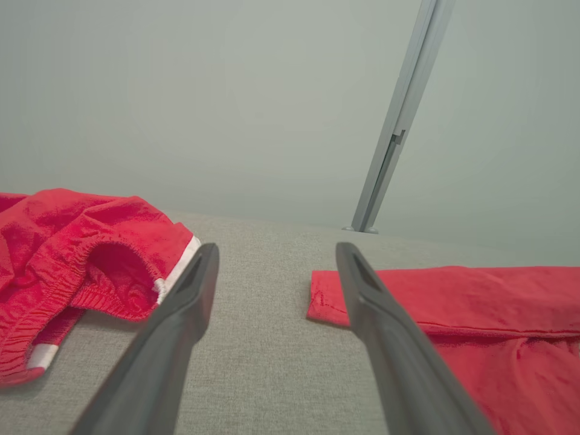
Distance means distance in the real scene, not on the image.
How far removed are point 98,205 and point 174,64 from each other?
0.458 m

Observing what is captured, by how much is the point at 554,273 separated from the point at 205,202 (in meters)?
0.652

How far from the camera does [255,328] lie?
242mm

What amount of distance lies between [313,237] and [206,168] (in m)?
0.378

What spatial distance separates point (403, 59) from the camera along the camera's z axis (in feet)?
2.091

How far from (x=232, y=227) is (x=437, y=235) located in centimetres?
66.3

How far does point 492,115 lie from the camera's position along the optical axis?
70.9 cm

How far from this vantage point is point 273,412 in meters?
0.184

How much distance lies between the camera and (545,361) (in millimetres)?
220

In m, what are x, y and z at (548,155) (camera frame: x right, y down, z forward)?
(0.673, -0.162, 0.764)

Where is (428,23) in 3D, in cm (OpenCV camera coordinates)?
(28.5, -40.0, 61.7)

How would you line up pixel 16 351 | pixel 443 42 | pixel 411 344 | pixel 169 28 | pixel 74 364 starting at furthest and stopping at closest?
1. pixel 443 42
2. pixel 169 28
3. pixel 74 364
4. pixel 16 351
5. pixel 411 344

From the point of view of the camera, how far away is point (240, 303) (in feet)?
0.872

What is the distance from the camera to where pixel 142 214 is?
0.288 m

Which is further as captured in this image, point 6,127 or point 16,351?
point 6,127

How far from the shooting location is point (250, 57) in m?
0.607

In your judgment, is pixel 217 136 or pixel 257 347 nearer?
pixel 257 347

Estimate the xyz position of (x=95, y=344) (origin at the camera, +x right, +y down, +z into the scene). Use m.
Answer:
(-0.140, 0.091, 0.204)

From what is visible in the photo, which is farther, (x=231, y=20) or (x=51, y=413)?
(x=231, y=20)

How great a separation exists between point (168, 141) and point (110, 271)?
0.498 meters

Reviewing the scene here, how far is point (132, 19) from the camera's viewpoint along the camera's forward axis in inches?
21.98

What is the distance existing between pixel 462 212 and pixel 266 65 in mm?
639

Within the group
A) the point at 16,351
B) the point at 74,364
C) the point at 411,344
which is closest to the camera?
the point at 411,344
